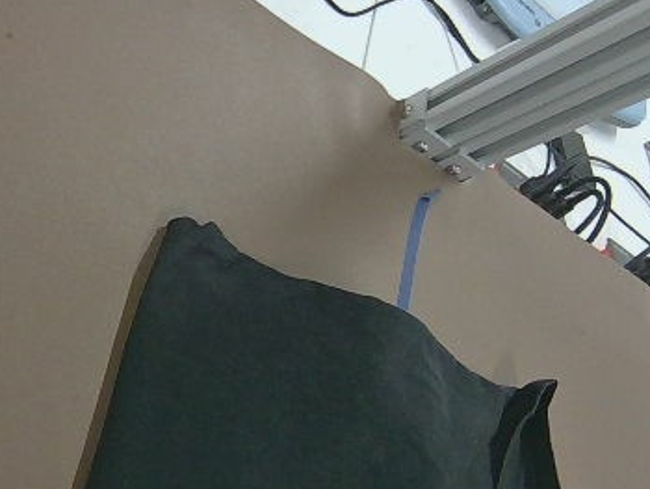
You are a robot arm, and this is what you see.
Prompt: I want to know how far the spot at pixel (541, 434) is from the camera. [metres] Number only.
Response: 0.589

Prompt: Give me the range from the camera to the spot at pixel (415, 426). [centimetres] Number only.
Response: 51.9

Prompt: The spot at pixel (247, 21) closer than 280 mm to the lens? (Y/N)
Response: N

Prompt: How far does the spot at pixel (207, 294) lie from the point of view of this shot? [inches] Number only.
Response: 17.6

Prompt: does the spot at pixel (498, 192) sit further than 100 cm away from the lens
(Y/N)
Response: N

